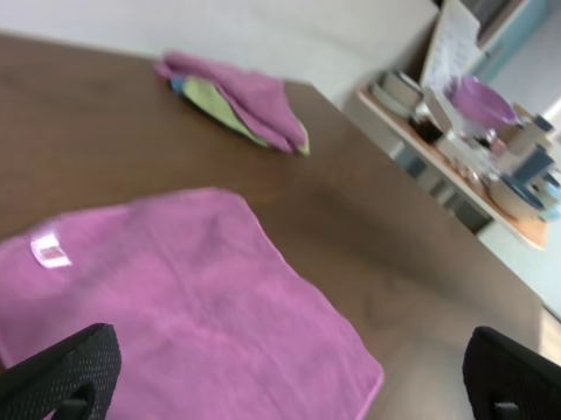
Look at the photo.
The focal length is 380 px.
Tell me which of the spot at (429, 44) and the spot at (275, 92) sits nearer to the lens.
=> the spot at (275, 92)
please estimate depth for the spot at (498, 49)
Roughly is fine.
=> 234 cm
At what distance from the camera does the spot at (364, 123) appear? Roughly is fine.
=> 144 cm
